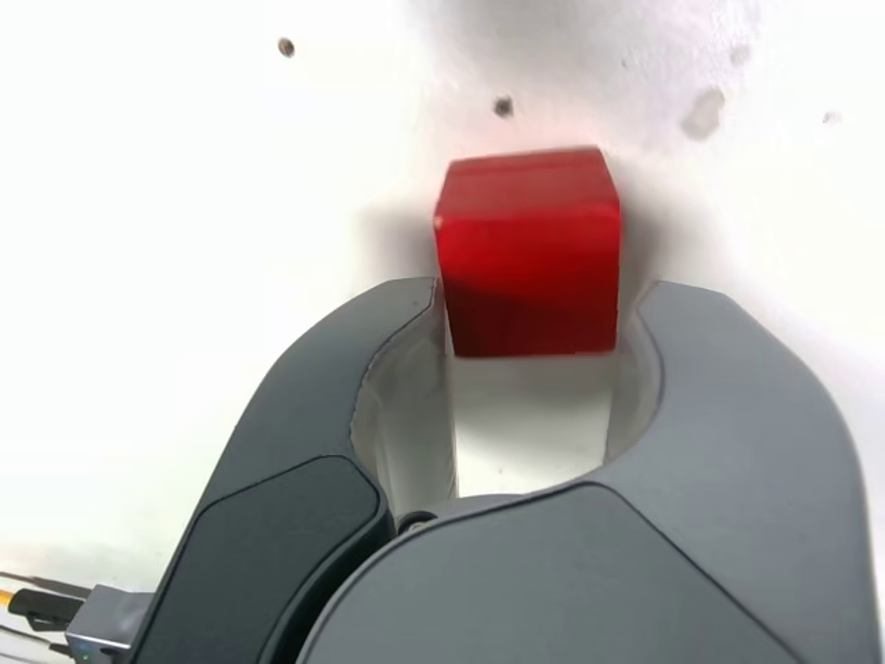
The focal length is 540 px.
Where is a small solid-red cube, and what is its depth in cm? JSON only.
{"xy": [533, 263], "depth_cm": 11.8}
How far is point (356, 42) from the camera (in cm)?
13.6
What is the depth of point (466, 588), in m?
0.06
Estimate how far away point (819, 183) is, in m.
0.14
